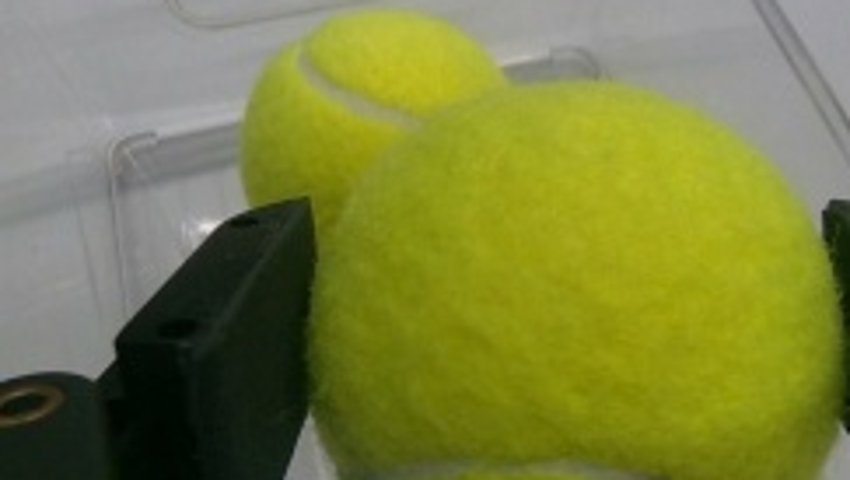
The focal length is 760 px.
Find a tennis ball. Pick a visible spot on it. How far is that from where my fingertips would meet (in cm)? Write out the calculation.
Where the fingertips would meet: pixel (551, 286), depth ≈ 10.8 cm
Tennis ball: pixel (575, 345), depth ≈ 7.3 cm
Forward = object depth - fingertip depth = 7.3 - 10.8 = -3.5 cm
Right of the fingertips ≈ 0.1 cm
Down from the fingertips ≈ 0.7 cm
Distance = √(forward² + right² + down²) = √((-3.5)² + 0.1² + 0.7²) = 3.6 cm
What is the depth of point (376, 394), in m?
0.080
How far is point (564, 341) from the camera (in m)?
0.073
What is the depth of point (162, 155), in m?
0.221
